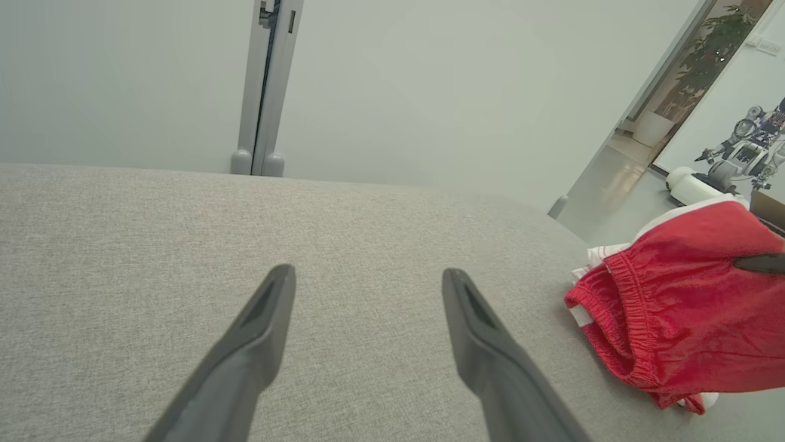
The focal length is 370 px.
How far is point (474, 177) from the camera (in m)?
1.056
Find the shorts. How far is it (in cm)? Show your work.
Location: (690, 317)
Endpoints: (646, 225), (749, 391)
Size in pixels = √((749 - 646)² + (391 - 225)²) = 195 px
Physical size ≈ 15.4 cm
Distance from the camera = focal length · physical size / size in pixels = 370 · 15.4 / 195 = 29.2 cm
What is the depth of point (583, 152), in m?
1.160
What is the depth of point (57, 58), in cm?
52.9
